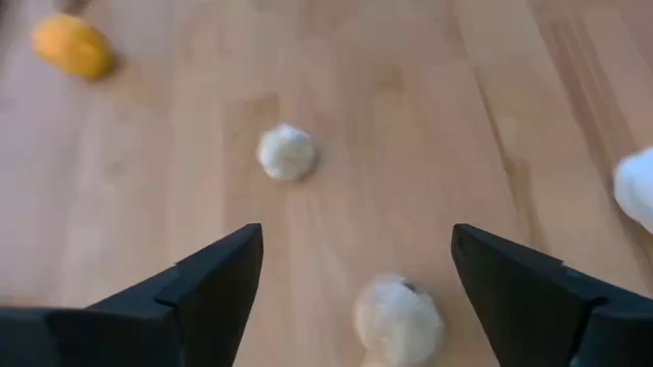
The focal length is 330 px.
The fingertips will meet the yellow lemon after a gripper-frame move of 0.231 m left, 0.076 m up and 0.204 m forward.
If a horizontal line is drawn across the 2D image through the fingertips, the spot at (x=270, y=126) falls above it.
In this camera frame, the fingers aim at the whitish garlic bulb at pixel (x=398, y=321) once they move down.
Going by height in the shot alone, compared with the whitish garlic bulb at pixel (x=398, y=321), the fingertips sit higher.
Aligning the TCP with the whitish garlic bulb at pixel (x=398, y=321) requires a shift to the right.
